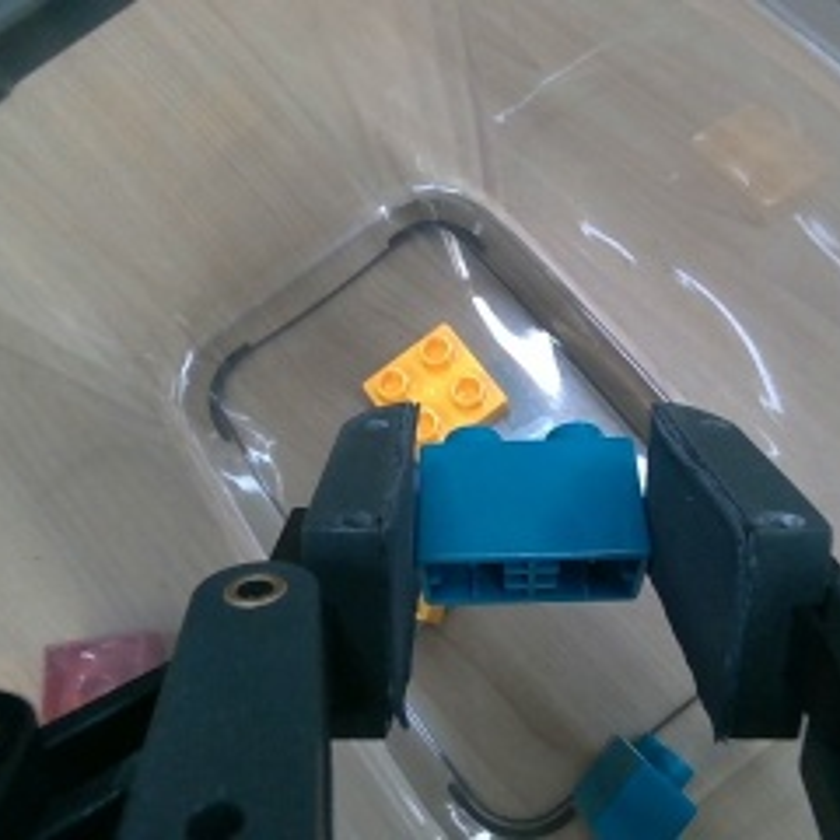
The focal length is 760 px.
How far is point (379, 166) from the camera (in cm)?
26.4
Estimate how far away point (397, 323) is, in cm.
24.7
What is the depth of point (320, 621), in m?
0.07
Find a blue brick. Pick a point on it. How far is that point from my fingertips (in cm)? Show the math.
Where the fingertips would meet: pixel (530, 464), depth: about 11.2 cm
Blue brick: pixel (530, 519), depth: about 9.9 cm
Ahead = object depth - fingertip depth = 9.9 - 11.2 = -1.3 cm
Right of the fingertips: about -0.1 cm
Down from the fingertips: about 0.6 cm
Total distance = sqrt(ahead^2 + right^2 + down^2) = sqrt((-1.3)^2 + (-0.1)^2 + 0.6^2) = 1.4 cm
